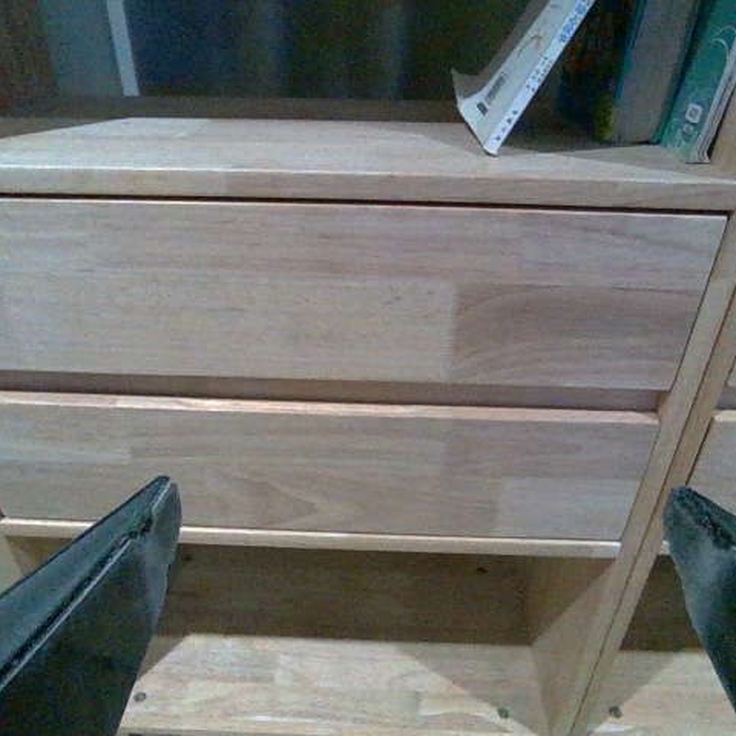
Input: gap between jaw tips and the teal book in cm? Tell me briefly.
Output: roughly 41.8cm
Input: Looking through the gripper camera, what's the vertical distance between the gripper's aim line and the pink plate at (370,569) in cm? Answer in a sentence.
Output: There isn't a pink plate in this view.
Input: Locate a paperback with one point.
Output: (520,69)
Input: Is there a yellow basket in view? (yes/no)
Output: No
